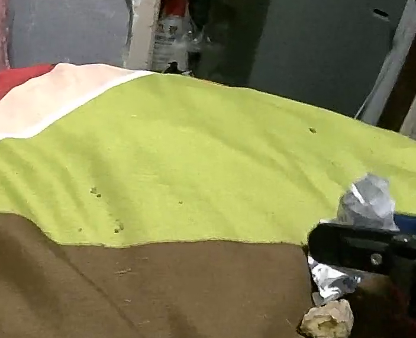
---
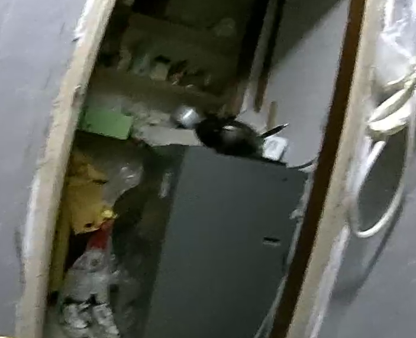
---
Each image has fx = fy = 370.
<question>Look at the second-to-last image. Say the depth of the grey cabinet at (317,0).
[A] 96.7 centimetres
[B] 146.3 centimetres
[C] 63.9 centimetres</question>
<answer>[A]</answer>
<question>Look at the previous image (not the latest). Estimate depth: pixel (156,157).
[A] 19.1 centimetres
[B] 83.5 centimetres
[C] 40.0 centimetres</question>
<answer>[A]</answer>
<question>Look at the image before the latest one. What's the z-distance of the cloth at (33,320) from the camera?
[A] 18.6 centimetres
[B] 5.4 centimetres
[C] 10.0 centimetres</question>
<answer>[C]</answer>
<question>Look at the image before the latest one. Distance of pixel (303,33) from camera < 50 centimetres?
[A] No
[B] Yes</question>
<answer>[A]</answer>
